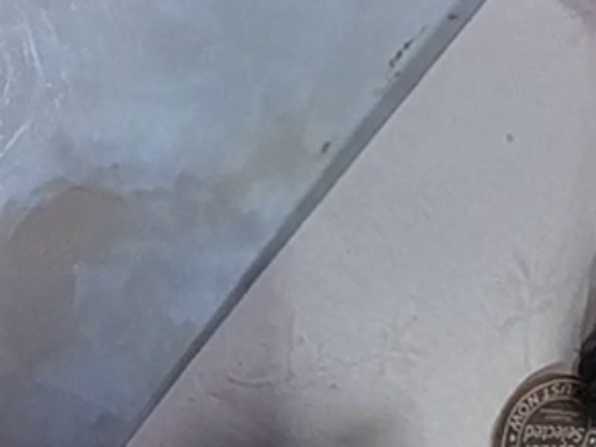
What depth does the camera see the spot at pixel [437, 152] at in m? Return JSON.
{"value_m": 0.110}
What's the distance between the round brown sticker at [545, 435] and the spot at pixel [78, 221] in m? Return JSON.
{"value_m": 0.086}
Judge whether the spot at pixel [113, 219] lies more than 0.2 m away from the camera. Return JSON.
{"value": false}
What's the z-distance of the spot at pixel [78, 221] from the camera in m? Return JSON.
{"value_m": 0.092}
